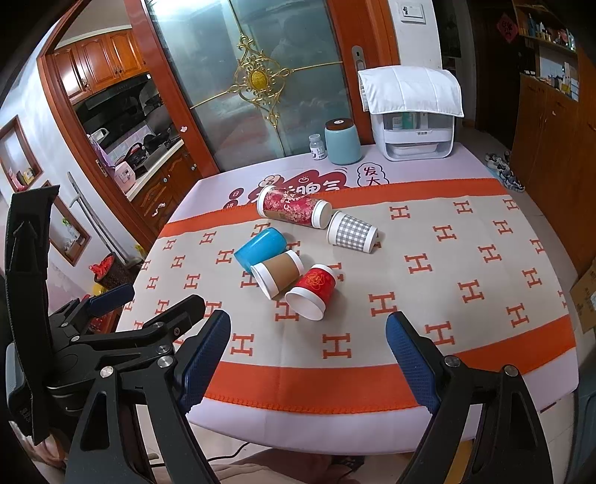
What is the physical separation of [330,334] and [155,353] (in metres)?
0.309

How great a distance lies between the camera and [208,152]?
0.818 meters

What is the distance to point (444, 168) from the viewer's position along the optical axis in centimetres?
56.8

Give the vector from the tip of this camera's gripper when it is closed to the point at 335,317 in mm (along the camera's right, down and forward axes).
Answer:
(45, 68, 249)

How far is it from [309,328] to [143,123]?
2.676 m

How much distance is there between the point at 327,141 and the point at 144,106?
93.79 inches

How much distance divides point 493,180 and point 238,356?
0.797m

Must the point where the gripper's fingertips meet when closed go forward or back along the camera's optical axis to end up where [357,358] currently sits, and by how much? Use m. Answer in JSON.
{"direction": "forward", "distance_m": 0.195}

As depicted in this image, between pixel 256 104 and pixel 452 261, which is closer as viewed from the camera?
pixel 452 261

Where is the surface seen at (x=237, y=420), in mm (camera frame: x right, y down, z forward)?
(-117, 272, 291)

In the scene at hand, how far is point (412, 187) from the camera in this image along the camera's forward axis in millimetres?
538

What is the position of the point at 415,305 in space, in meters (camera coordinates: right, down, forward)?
(0.181, 0.085, 0.353)

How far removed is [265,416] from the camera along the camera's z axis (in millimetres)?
291

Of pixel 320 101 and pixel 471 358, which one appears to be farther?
pixel 320 101

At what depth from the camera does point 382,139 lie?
58.8 centimetres

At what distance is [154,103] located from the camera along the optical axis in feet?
5.211

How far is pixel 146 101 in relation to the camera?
1.556 meters

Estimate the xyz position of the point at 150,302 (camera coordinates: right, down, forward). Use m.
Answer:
(-0.429, 0.127, 0.504)

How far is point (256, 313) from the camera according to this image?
0.418 meters

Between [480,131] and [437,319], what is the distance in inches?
130.05

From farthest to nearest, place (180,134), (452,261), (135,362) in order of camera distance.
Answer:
(180,134)
(452,261)
(135,362)

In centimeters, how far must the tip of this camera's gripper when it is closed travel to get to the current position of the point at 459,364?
8.5

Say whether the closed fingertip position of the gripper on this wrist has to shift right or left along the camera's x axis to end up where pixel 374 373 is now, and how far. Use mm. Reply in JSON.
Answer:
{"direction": "right", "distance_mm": 98}

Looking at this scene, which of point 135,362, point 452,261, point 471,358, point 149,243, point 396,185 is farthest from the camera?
point 149,243

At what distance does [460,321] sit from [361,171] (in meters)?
0.500

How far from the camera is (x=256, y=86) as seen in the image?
62.5 cm

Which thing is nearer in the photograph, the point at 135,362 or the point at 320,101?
the point at 135,362
